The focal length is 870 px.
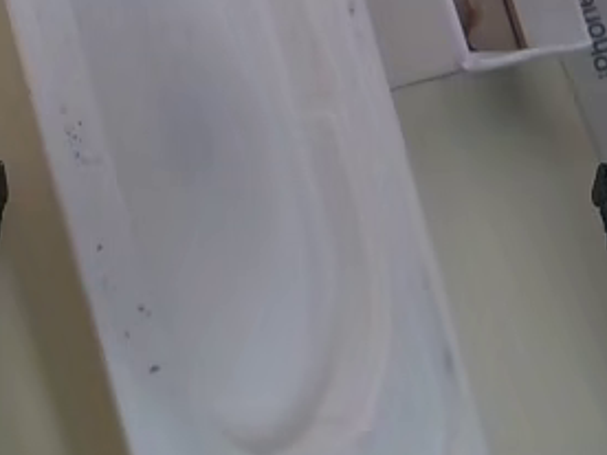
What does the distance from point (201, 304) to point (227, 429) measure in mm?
18

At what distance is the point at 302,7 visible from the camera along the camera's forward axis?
0.168m

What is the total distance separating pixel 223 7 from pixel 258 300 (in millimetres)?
52

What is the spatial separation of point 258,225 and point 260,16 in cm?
4.1

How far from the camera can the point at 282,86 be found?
0.531 feet

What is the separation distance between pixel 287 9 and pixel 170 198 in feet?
0.182

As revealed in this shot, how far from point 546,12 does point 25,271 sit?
0.657 ft

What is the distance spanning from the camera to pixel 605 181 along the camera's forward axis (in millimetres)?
103

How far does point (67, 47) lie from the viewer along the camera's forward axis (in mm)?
107

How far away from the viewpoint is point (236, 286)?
140mm

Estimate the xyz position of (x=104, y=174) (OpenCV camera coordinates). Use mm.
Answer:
(-26, -7, 112)

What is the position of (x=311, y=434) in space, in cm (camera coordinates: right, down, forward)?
(0.1, 3.3, 14.7)

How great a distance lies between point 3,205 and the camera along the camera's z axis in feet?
0.333

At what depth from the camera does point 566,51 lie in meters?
0.247

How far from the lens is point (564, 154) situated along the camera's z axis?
292 millimetres

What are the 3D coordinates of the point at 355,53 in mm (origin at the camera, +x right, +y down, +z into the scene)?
(10, -35, 175)

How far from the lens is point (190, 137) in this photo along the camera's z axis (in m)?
0.137
